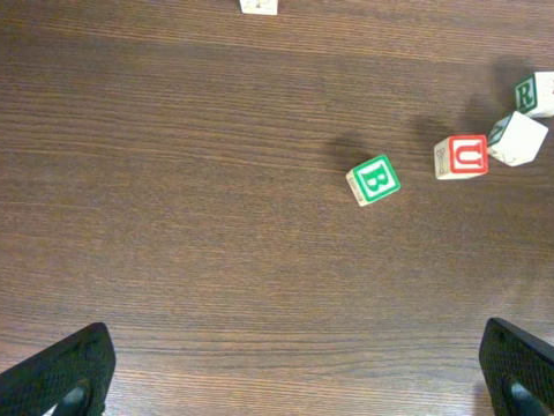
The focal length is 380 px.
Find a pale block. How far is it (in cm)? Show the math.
Position in the image: (518, 134)
Edge pixels: (492, 128), (538, 151)
Size in pixels = √((538 − 492)² + (151 − 128)²) = 51 px
Actual size ≈ 3.9 cm
Distance = focal length × actual size / size in pixels = 380 × 3.9 / 51 = 29.1 cm
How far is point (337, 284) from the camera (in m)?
0.316
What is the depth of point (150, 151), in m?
0.321
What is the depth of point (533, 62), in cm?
33.4
